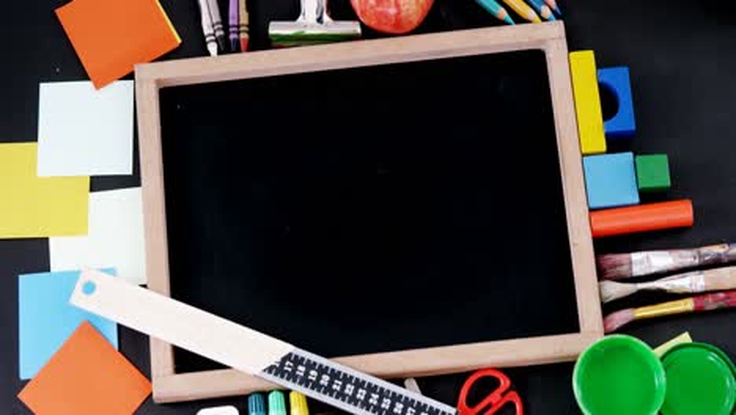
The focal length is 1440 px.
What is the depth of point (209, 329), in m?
1.076
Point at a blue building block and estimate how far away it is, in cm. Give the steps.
Position in the image: (623, 101)
Edge pixels: (615, 66), (623, 137)
Span in the image = √((623 - 615)² + (137 - 66)²) = 71 px
Physical span ≈ 5.5 cm
Distance from the camera = focal length × physical span / span in the image = 1440 × 5.5 / 71 = 111.5 cm
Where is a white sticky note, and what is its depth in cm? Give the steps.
Position in the image: (107, 238)
Edge pixels: (52, 269), (142, 211)
Span in the image = √((142 - 52)² + (269 - 211)²) = 107 px
Physical span ≈ 8.4 cm
Distance from the camera = focal length × physical span / span in the image = 1440 × 8.4 / 107 = 113.0 cm
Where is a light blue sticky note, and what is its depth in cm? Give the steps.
Position in the image: (51, 318)
Edge pixels: (21, 378), (76, 271)
Span in the image = √((76 - 21)² + (378 - 271)²) = 120 px
Physical span ≈ 9.3 cm
Distance from the camera = focal length × physical span / span in the image = 1440 × 9.3 / 120 = 111.6 cm
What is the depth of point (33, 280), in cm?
112.3
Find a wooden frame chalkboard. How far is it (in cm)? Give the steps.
Position in the image: (356, 60)
Edge pixels: (145, 192), (585, 201)
Span in the image = √((585 - 145)² + (201 - 192)²) = 440 px
Physical span ≈ 33.3 cm
Distance from the camera = focal length × physical span / span in the image = 1440 × 33.3 / 440 = 109.0 cm
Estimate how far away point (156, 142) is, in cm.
109.8
